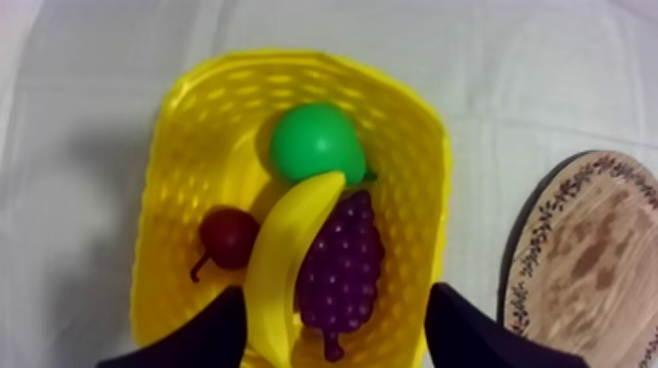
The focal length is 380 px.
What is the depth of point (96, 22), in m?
0.353
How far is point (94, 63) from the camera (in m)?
0.348
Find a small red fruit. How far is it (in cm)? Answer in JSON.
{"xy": [229, 226], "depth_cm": 29.0}
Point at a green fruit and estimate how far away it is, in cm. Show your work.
Position in the image: (316, 149)
Edge pixels: (271, 140), (361, 145)
Apparent span = √((361 - 271)² + (145 - 140)²) = 90 px
True span ≈ 7.1 cm
Depth = focal length · true span / apparent span = 380 · 7.1 / 90 = 30.0 cm
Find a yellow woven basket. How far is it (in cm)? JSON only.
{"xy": [224, 153], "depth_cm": 32.5}
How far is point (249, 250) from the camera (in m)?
0.292
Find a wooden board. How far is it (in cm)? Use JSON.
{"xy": [579, 300], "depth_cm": 31.7}
